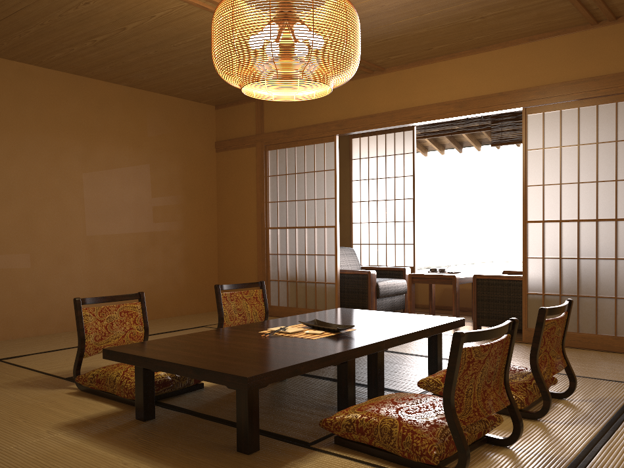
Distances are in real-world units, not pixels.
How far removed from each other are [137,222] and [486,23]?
393 cm

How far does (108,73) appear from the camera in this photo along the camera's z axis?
570 centimetres

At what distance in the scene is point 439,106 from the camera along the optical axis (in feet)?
17.3

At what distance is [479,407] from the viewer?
7.22 ft

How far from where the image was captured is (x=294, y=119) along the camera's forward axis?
20.9 feet

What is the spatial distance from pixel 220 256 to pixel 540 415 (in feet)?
16.1

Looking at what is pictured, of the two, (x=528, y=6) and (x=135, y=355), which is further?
(x=528, y=6)

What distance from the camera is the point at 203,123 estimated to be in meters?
6.99

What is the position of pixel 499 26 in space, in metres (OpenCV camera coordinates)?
(1.45, -1.60, 4.56)

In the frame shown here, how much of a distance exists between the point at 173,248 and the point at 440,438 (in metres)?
4.91

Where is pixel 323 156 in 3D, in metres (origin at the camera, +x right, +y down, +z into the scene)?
(0.19, -1.33, 10.01)

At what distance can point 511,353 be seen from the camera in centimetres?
242

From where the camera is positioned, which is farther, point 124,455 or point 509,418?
point 509,418

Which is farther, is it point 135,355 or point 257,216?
point 257,216

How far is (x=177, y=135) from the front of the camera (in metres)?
6.69

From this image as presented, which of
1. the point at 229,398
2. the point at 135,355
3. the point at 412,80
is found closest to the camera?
the point at 135,355

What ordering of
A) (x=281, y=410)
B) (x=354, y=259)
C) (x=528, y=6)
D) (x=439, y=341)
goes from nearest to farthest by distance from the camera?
1. (x=281, y=410)
2. (x=439, y=341)
3. (x=528, y=6)
4. (x=354, y=259)

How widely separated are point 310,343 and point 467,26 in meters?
2.96

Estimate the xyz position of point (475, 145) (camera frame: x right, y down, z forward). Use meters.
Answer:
(2.36, -1.27, 8.45)

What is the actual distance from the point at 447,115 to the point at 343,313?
2243 millimetres

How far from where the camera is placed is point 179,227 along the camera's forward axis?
21.9 feet

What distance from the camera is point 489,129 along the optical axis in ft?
22.3

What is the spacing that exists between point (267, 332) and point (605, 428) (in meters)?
1.74
